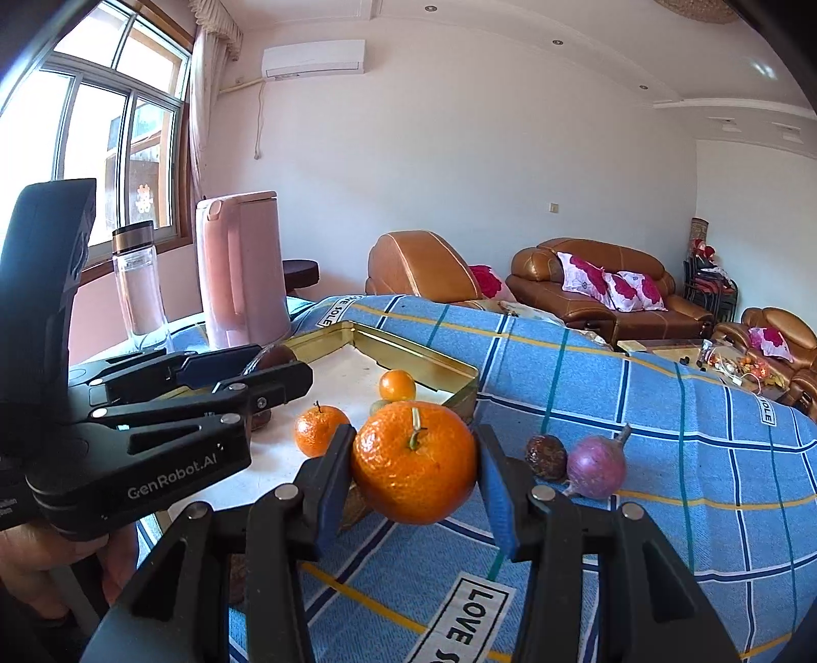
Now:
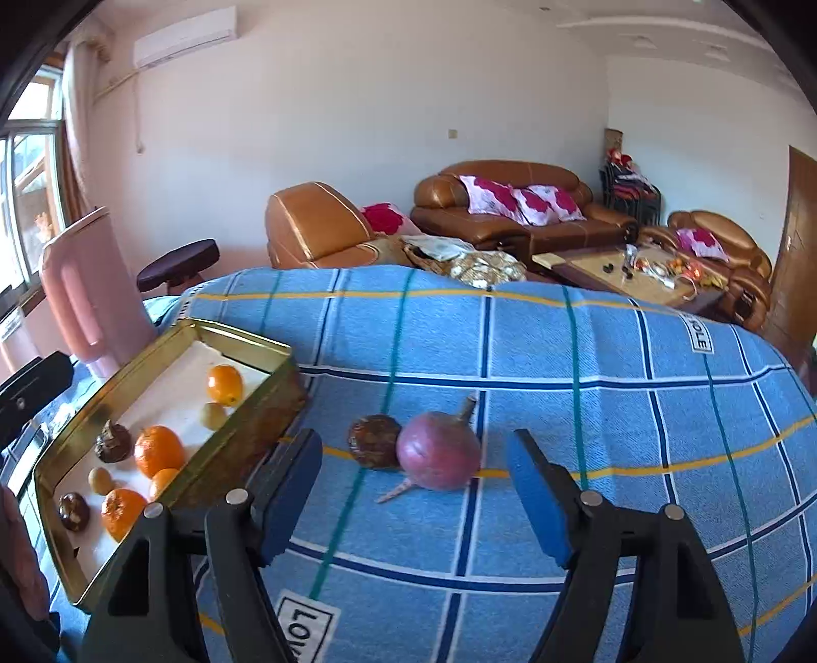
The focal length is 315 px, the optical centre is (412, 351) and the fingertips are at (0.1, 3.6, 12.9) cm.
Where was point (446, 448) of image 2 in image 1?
[612, 461]
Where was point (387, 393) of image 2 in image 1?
[543, 424]
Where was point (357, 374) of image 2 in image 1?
[517, 405]
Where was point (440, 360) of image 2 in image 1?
[588, 404]
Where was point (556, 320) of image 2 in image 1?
[671, 386]
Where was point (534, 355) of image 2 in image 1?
[655, 411]
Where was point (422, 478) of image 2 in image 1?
[591, 483]
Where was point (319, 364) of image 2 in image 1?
[483, 391]
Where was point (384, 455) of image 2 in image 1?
[556, 466]
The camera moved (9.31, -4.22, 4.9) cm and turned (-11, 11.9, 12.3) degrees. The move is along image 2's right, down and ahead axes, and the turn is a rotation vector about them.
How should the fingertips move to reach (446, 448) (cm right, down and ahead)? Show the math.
Same point in image 1: (612, 461)
Lens distortion: too large to triangulate
Estimated depth: about 17.1 cm
Right of the camera: about 1.9 cm
Down from the camera: about 5.5 cm
Offset = (right, down, depth) - fingertips = (1.9, 5.5, 17.1) - (0.1, 3.6, 12.9) = (1.8, 1.9, 4.2) cm
Between the fingers? no
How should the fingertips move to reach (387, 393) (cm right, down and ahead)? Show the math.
Same point in image 1: (543, 424)
Lens distortion: too large to triangulate
Estimated depth: about 25.7 cm
Right of the camera = (x - centre x) * depth / focal length = (387 - 412) * 25.7 / 315 = -2.0 cm
Down from the camera = (y - centre y) * depth / focal length = (393 - 351) * 25.7 / 315 = 3.4 cm
Offset = (right, down, depth) - fingertips = (-2.0, 3.4, 25.7) - (0.1, 3.6, 12.9) = (-2.1, -0.2, 12.8) cm
Between the fingers? no
